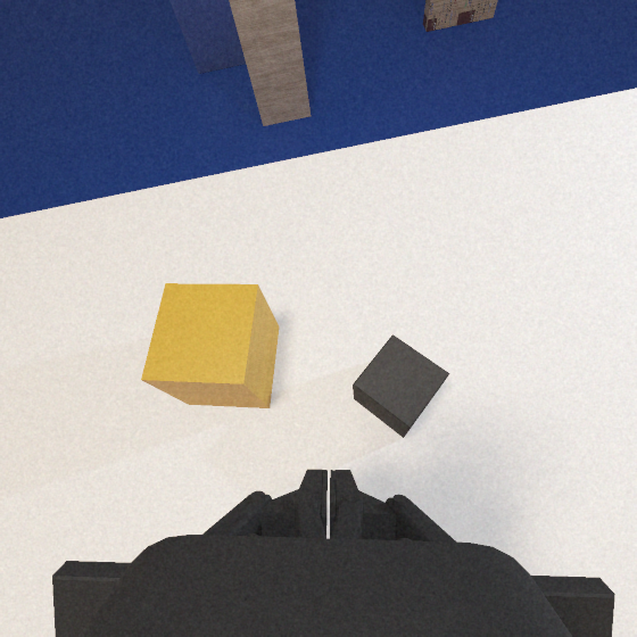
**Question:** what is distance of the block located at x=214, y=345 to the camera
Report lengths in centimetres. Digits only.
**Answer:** 21.5

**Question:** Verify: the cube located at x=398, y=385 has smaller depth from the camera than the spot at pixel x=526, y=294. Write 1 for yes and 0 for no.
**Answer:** 1

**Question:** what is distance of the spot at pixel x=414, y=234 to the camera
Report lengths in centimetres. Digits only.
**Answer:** 30.4

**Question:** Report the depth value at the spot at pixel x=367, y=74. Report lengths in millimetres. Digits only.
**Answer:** 1630

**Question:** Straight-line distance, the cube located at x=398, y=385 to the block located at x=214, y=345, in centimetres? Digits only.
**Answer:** 10.3

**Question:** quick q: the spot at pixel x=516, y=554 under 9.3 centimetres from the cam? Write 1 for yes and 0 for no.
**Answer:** 0

